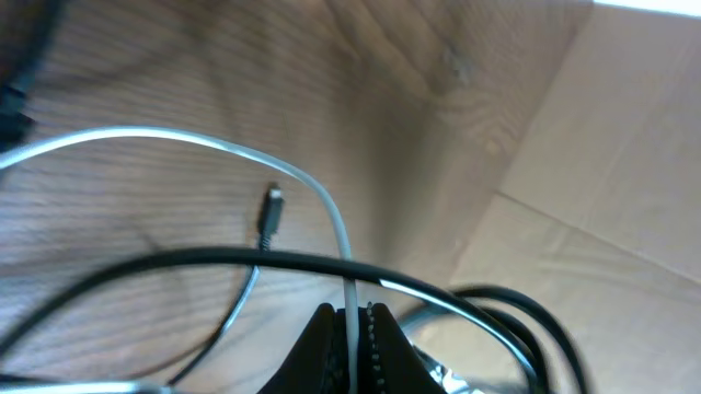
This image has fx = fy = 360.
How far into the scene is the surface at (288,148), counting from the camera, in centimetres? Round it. 19 centimetres.
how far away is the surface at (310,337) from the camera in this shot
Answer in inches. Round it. 3 inches.
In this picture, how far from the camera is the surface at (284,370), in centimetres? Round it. 6 centimetres.
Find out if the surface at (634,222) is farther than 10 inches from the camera Yes.
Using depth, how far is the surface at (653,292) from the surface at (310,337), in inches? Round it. 31 inches.
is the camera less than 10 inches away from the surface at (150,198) Yes.
